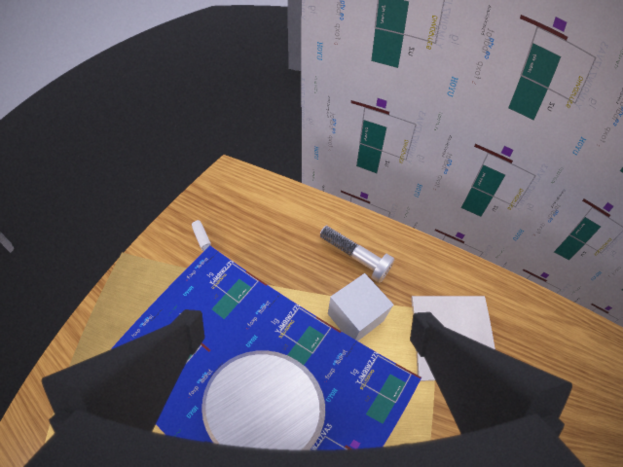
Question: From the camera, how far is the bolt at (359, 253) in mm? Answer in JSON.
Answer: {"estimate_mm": 311}

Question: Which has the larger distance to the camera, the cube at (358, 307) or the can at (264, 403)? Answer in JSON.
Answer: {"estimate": "cube"}

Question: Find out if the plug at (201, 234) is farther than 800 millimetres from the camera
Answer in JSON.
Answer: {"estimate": false}

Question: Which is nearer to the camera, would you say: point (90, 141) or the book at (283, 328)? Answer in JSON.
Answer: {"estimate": "book at (283, 328)"}

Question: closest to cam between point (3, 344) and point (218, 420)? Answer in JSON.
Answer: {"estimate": "point (218, 420)"}

